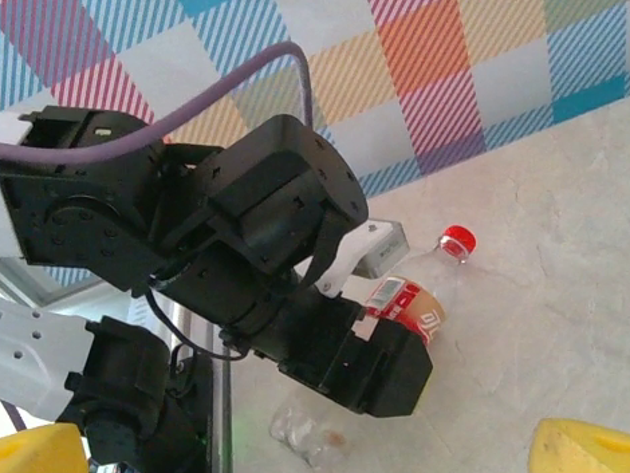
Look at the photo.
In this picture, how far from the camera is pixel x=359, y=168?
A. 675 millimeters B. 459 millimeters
A
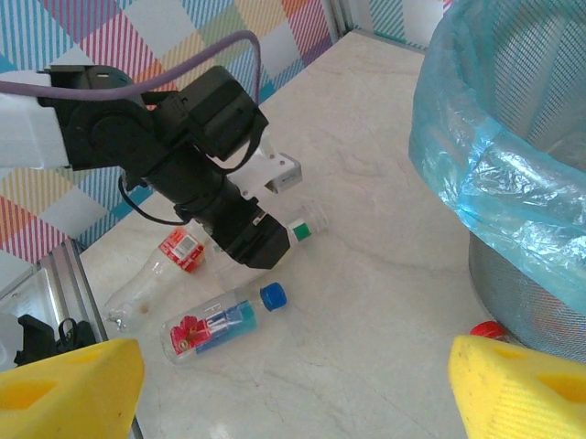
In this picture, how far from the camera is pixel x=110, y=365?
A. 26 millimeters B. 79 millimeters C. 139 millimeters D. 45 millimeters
B
